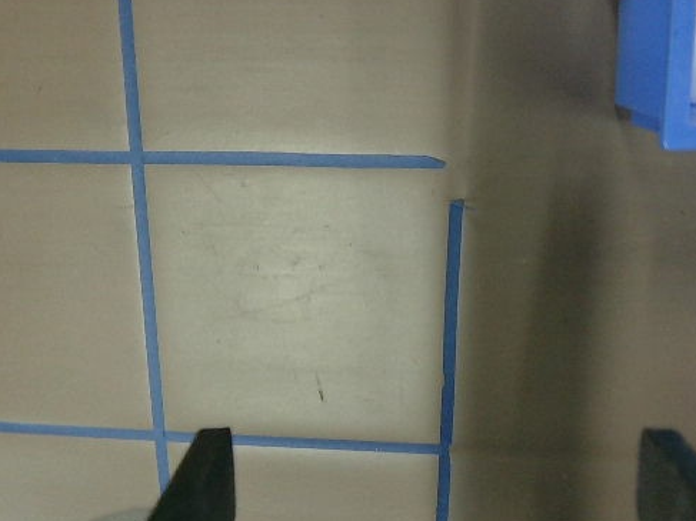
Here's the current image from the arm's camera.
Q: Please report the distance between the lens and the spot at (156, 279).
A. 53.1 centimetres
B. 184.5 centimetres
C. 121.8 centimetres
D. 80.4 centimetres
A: A
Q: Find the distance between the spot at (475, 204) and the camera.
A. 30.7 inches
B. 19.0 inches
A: B
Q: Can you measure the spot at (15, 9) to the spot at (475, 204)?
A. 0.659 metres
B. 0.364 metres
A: B
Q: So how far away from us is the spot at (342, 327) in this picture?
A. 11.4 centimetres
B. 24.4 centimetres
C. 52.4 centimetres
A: C
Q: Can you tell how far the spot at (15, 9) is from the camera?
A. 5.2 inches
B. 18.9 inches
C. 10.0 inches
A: B
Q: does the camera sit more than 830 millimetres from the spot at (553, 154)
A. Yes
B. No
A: B
